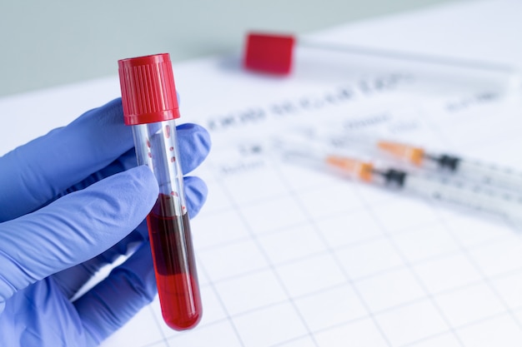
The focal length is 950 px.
Prompt: Is the gap between the camera and the red blood liquid smaller than 0.1 m? Answer yes or no.
Response: No

Prompt: How much distance separates the camera from the test tube @ (165, 166)?
Response: 0.283 m

Prompt: Please estimate how far the test tube @ (165, 166) lies from the red blood liquid @ (173, 266).
Response: 0.030 m

Prompt: If I drew a straight line from the surface at (515, 245) to the surface at (26, 157), how long would it be?
Response: 0.170 m

Prompt: Let me know the depth of the surface at (26, 157).
Response: 0.298 m

Prompt: Give me the range from the camera to the surface at (338, 286).
Response: 0.319 m

Prompt: Give me the range from the camera to the surface at (515, 245).
Response: 0.336 m

Prompt: Estimate the camera's range to the surface at (228, 292).
Response: 0.316 m

